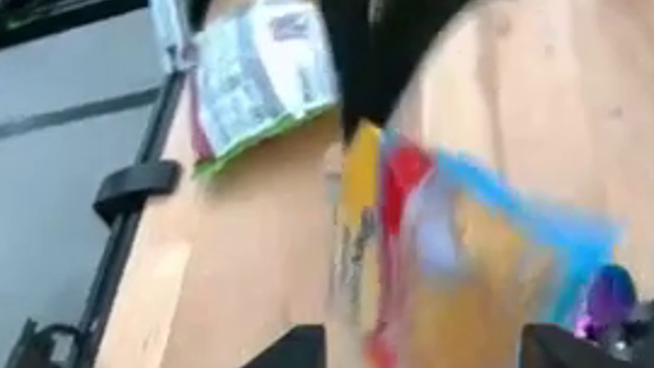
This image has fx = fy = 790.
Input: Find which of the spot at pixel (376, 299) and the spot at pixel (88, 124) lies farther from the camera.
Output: The spot at pixel (88, 124).
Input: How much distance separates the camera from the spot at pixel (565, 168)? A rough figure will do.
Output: 40 centimetres.
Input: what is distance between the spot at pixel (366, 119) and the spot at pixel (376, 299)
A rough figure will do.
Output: 6 centimetres.
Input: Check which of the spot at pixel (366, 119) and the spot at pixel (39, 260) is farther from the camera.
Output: The spot at pixel (39, 260).
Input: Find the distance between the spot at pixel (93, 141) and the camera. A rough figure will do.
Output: 215 centimetres.
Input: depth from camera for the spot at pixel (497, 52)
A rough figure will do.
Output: 49 centimetres.
